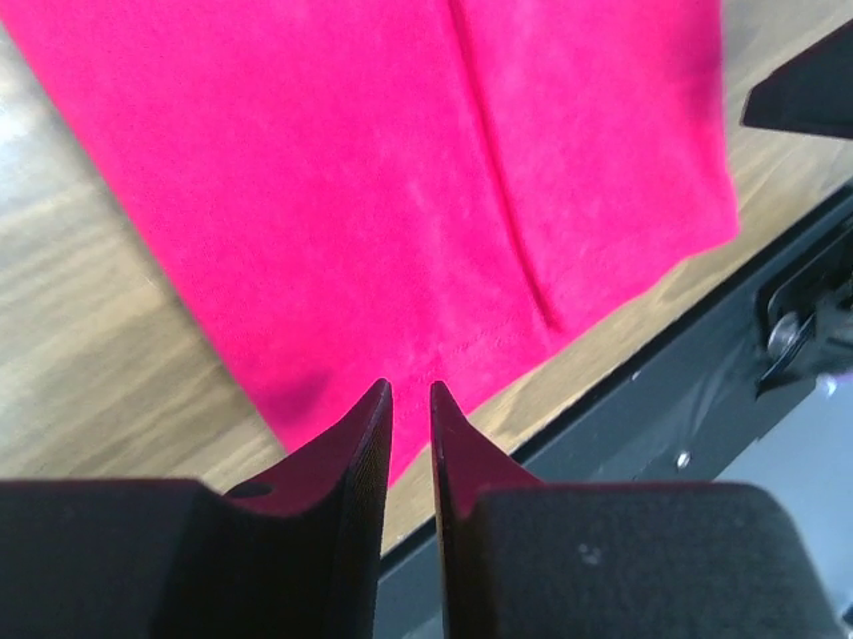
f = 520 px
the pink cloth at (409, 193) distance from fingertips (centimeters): 6.7
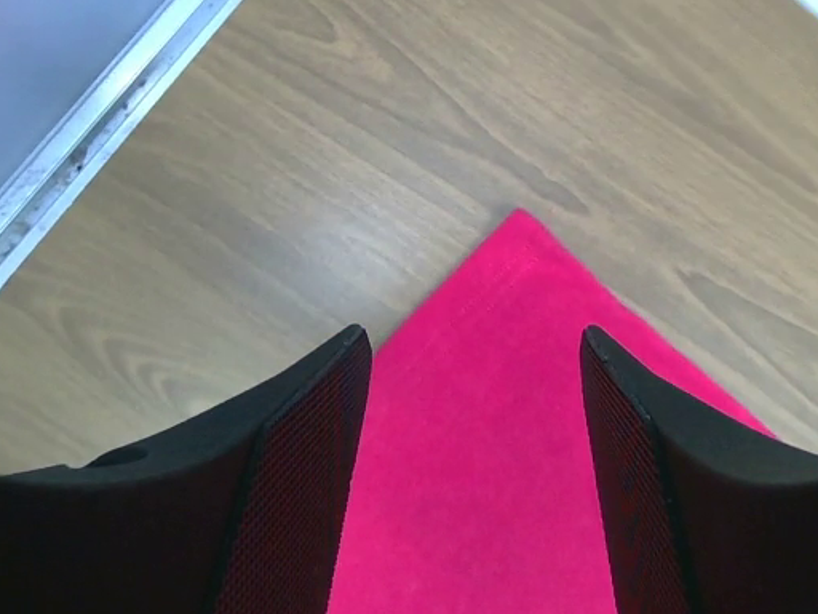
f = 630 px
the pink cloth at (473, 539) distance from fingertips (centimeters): 15.4
